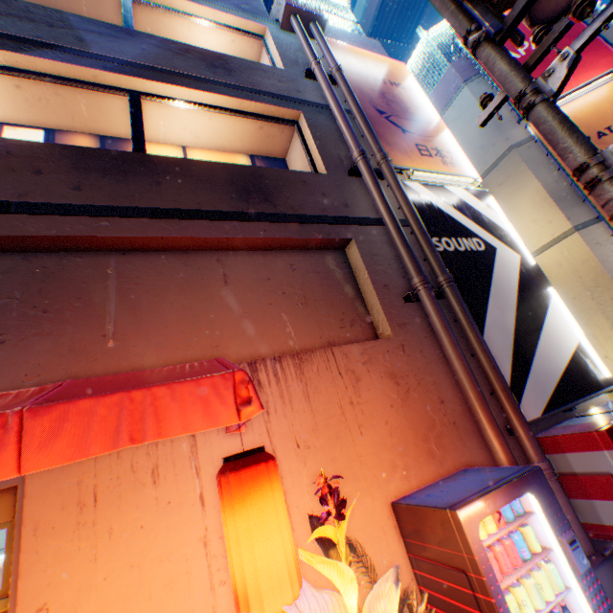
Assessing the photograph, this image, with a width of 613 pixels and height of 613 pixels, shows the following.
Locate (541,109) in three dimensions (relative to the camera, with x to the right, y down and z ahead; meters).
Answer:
(2.07, -1.73, 2.70)

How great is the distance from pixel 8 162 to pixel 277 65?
560cm

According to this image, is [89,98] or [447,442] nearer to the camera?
[447,442]

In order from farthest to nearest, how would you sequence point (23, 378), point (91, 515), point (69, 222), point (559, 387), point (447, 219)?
1. point (447, 219)
2. point (559, 387)
3. point (69, 222)
4. point (23, 378)
5. point (91, 515)

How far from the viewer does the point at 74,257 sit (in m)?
3.38

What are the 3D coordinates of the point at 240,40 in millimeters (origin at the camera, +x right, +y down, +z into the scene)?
(-1511, -6121, 7059)

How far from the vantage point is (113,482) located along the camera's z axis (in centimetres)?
240

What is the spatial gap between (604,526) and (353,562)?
2974 millimetres

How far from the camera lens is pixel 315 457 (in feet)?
9.91

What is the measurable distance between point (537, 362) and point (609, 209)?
2948 mm

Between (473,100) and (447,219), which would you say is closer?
(447,219)

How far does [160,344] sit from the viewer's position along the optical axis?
10.7 ft

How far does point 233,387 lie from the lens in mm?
2086

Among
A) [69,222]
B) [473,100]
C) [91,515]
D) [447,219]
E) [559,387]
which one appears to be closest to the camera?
[91,515]

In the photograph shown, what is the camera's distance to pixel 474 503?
7.93ft

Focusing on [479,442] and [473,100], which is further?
[473,100]

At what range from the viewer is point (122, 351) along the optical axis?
3107 mm

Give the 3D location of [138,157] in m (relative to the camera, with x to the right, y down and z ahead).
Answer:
(-2.18, -1.93, 3.97)

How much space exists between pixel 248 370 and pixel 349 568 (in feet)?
6.19

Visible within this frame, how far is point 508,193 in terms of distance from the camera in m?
9.08

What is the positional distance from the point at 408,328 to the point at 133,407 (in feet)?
11.3

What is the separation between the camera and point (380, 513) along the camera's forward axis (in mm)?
2990

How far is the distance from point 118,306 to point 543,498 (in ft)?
14.6
